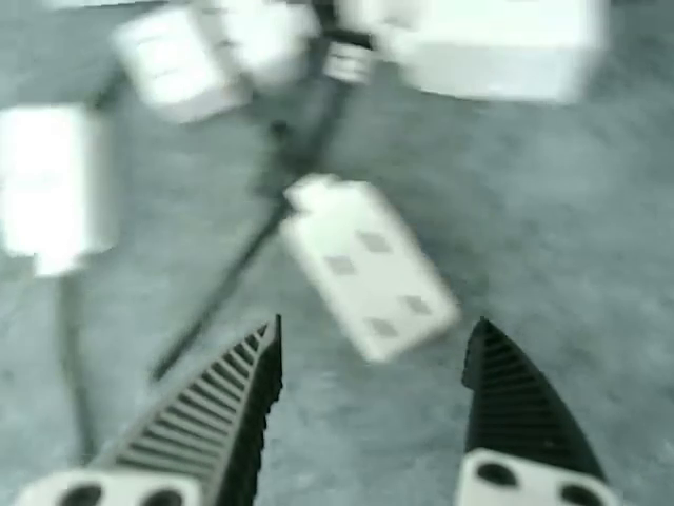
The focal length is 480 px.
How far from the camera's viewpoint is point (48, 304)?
0.153m

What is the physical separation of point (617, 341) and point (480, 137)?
0.069 metres

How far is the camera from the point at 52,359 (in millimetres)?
154

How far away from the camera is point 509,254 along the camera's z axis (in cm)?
13.7

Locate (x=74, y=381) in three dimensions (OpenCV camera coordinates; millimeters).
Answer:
(-81, 42, 154)

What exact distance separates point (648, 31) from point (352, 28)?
0.079 metres

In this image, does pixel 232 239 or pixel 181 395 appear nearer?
pixel 181 395

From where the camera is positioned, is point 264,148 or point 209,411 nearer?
point 209,411

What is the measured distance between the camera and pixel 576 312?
13.6cm

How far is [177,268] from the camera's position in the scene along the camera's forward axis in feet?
0.482

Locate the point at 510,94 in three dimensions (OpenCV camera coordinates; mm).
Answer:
(50, -42, 130)

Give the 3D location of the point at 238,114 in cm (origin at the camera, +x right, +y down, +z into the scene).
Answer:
(-2.6, -3.9, 14.0)

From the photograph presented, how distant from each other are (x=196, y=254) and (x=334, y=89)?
0.210 ft

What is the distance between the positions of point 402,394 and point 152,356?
0.256 feet

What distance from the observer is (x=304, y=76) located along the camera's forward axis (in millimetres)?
137

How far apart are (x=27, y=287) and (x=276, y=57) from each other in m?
0.106

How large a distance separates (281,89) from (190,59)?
2.6cm

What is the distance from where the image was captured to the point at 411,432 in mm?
144

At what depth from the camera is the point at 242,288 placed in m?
0.145

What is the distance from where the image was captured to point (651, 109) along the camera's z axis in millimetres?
129

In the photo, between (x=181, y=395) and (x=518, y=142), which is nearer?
(x=181, y=395)
